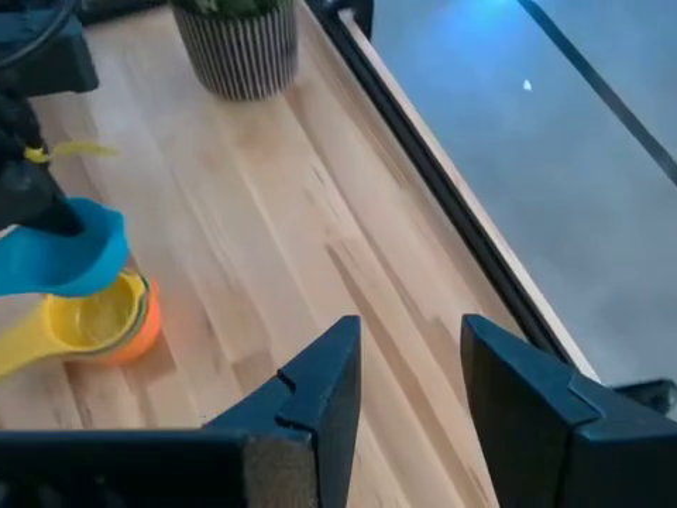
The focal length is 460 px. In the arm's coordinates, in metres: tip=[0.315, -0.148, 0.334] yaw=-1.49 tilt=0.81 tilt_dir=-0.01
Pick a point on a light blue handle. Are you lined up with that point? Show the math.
Light blue handle: pixel (35, 261)
Where the gripper would land if it went straight down: (348, 436)
Gap right in the picture: about -0.220 m
Gap up in the picture: about 0.097 m
Picture right, in the arm's axes = (cos(yaw), sin(yaw)) = (cos(-1.49), sin(-1.49)) = (0.081, -0.997)
Picture up, in the arm's axes = (-sin(yaw), cos(yaw)) = (0.997, 0.081)
Move = gap right * picture right + gap up * picture up = -0.220 * (0.081, -0.997) + 0.097 * (0.997, 0.081) = (0.079, 0.227) m
New position = tip + move = (0.315, -0.148) + (0.079, 0.227) = (0.394, 0.079) m
Length of the move = sqrt(0.079^2 + 0.227^2) = 0.240 m
Lined up (within 0.02 m)? 0.240 >= 0.02, so no
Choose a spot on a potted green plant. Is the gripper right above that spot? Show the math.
Potted green plant: pixel (240, 33)
Where the gripper would land if it went straight down: (348, 436)
Gap right in the picture: about -0.124 m
Gap up in the picture: about 0.368 m
Picture right, in the arm's axes = (cos(yaw), sin(yaw)) = (cos(-1.49), sin(-1.49)) = (0.081, -0.997)
Picture up, in the arm's axes = (-sin(yaw), cos(yaw)) = (0.997, 0.081)
Move = gap right * picture right + gap up * picture up = -0.124 * (0.081, -0.997) + 0.368 * (0.997, 0.081) = (0.357, 0.153) m
New position = tip + move = (0.315, -0.148) + (0.357, 0.153) = (0.672, 0.005) m
Length of the move = sqrt(0.357^2 + 0.153^2) = 0.388 m
Lined up (within 0.02 m)? 0.388 >= 0.02, so no
